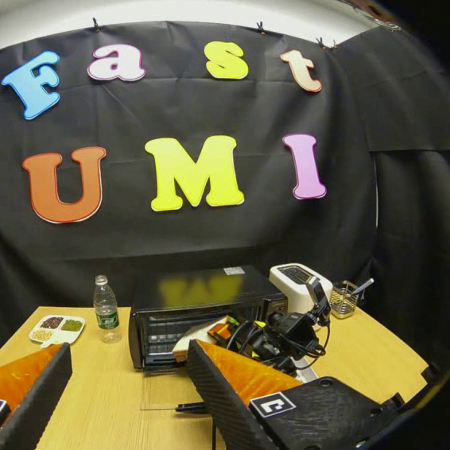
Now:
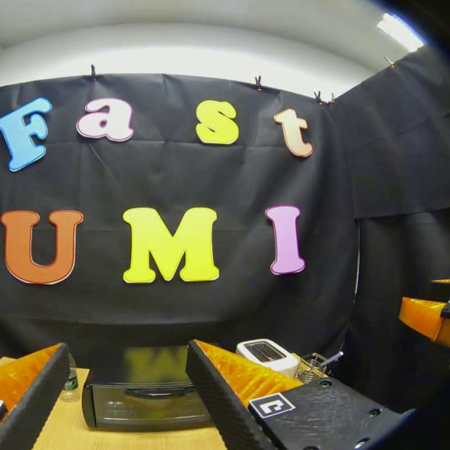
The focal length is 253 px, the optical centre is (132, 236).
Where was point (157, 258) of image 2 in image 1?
[182, 185]
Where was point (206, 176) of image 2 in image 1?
[221, 107]
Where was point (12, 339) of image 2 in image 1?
[46, 284]
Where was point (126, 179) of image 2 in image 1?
[143, 113]
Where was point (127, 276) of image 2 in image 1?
[155, 204]
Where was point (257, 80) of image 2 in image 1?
[260, 25]
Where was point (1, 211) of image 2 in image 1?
[23, 157]
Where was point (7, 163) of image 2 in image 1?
[22, 113]
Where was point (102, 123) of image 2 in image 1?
[112, 66]
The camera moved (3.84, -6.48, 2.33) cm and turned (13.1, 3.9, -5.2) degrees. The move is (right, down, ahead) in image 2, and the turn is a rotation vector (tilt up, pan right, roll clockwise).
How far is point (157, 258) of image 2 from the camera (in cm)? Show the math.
Match in image 1: (182, 185)
Lens distortion: too large to triangulate
Estimated depth ≈ 82.9 cm
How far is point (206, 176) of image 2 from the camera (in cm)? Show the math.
Match in image 1: (221, 107)
Lens distortion: too large to triangulate
Estimated depth ≈ 88.2 cm
